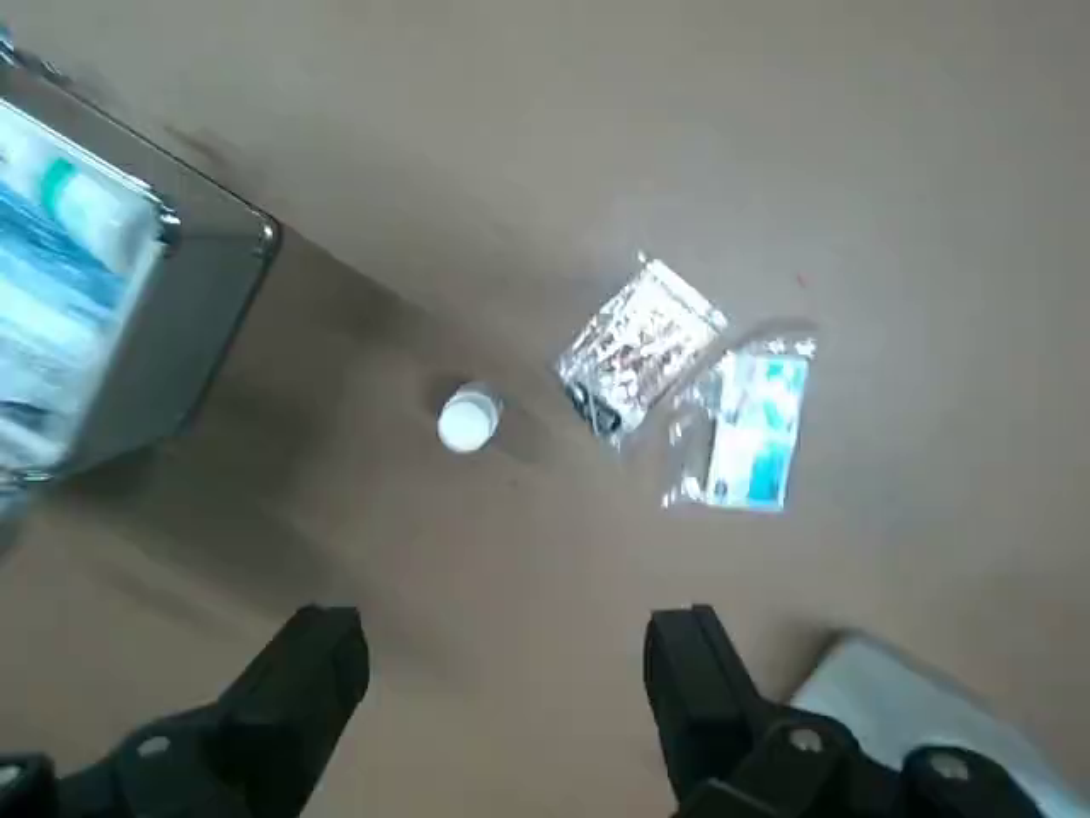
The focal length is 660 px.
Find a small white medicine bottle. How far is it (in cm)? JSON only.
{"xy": [469, 420], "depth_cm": 40.3}
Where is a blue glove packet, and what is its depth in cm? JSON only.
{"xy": [746, 430], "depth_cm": 45.5}
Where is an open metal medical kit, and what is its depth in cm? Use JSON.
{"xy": [86, 290], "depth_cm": 32.8}
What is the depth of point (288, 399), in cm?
46.1
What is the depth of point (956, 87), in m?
0.405
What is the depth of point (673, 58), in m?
0.407
